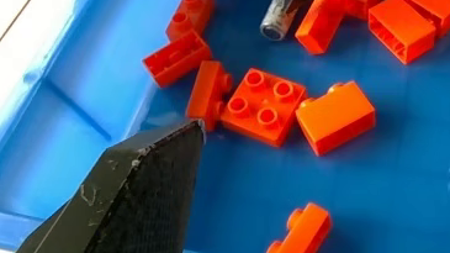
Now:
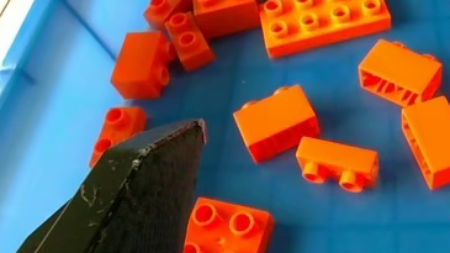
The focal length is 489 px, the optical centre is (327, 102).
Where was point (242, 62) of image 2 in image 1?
out of view
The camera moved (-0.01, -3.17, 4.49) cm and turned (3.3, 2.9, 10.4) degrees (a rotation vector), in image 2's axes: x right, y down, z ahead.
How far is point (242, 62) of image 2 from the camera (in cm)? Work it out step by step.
In image 1: out of view, so can't triangulate
Estimated depth ≈ 23.1 cm
